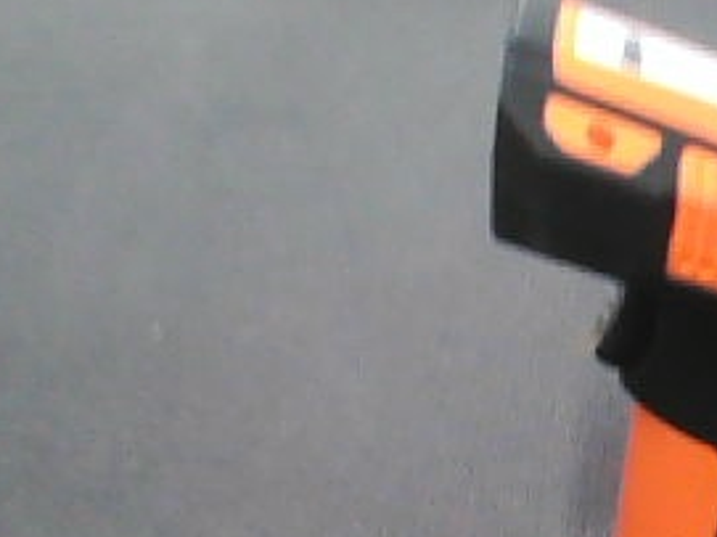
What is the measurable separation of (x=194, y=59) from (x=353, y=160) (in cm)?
13.9

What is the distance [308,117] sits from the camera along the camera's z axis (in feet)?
2.162

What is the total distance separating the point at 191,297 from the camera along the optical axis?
1.733ft

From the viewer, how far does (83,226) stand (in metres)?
0.576

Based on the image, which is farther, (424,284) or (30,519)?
(424,284)

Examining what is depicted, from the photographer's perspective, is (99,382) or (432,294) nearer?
(99,382)

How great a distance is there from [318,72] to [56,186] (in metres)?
0.163

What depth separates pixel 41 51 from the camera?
28.62 inches

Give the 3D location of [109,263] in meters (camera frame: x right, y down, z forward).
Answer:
(-0.100, -0.001, 0.550)

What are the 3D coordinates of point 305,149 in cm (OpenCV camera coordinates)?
(-2.4, -5.6, 63.0)

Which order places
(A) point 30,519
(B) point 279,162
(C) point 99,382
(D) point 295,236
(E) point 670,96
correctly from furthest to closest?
1. (B) point 279,162
2. (D) point 295,236
3. (C) point 99,382
4. (A) point 30,519
5. (E) point 670,96

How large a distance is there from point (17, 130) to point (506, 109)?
43.4 centimetres

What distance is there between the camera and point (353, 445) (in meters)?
0.448

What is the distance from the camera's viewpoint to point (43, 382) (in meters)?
0.485

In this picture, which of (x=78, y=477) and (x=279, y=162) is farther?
(x=279, y=162)

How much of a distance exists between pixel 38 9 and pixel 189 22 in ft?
0.281

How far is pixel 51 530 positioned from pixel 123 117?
0.944 feet

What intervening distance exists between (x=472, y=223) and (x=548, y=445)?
0.151 meters

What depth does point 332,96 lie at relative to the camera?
678 mm

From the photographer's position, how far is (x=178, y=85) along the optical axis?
0.689 meters

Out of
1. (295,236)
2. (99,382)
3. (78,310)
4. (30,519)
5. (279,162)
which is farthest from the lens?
(279,162)

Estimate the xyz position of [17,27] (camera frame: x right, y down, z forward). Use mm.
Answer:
(-182, -129, 751)

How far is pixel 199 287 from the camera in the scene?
1.750ft
